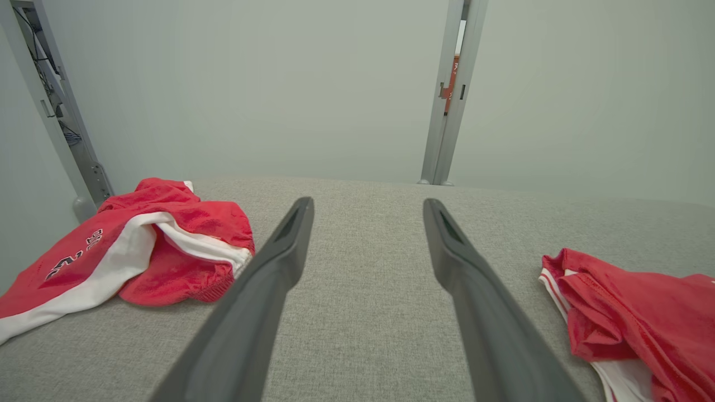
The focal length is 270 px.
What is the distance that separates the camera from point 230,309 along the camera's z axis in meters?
0.06

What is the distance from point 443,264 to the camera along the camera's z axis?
8.2 cm

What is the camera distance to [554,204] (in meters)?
0.42

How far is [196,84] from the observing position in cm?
68.0

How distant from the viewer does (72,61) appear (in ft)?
2.16

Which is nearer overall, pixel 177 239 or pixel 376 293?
pixel 177 239

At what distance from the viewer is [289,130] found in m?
0.73

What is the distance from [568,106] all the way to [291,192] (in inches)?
27.81

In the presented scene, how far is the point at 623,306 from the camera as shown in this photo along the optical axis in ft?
0.65

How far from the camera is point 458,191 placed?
1.458 feet

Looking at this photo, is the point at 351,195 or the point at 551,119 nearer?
the point at 351,195

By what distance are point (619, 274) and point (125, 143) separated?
3.514 feet

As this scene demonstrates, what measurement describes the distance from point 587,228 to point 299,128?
24.83 inches

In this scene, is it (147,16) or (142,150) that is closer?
(147,16)

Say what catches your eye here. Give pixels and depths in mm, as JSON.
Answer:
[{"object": "garment", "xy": [642, 312], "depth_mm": 195}]

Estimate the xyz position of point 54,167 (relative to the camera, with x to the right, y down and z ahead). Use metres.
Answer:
(-0.633, -0.053, 0.534)

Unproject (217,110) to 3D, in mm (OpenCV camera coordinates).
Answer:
(-371, -218, 711)

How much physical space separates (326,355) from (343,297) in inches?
2.09
